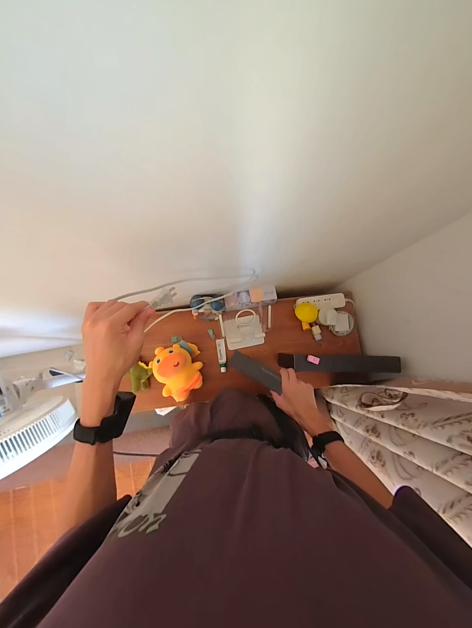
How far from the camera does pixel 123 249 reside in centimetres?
208.4

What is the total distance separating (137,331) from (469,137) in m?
0.71

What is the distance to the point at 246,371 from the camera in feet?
2.48

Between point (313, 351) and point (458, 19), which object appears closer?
point (458, 19)

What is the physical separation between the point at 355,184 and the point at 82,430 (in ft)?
2.76

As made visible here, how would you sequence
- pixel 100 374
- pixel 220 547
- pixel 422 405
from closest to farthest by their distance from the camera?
1. pixel 220 547
2. pixel 100 374
3. pixel 422 405

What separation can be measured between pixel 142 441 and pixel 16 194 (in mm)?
1559

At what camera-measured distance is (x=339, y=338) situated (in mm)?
892

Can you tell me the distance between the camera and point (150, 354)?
86.7 centimetres

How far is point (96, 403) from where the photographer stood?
0.35 metres

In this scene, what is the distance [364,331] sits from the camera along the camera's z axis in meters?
0.93

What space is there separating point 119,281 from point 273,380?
1928 mm

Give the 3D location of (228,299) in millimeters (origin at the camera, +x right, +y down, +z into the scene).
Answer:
(-25, -51, 831)

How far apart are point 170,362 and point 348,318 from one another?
649 mm

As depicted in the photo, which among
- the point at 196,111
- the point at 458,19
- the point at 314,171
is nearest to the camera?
the point at 458,19

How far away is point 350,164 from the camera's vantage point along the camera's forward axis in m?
0.67

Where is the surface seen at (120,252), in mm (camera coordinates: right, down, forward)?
(-976, -523, 2048)

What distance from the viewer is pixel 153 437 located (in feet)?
3.58

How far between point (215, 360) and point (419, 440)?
1.986 feet

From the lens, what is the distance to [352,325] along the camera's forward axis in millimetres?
894

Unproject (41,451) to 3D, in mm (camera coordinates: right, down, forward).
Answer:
(-462, 329, 575)

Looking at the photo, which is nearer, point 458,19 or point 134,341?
point 134,341

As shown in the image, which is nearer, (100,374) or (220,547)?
(220,547)
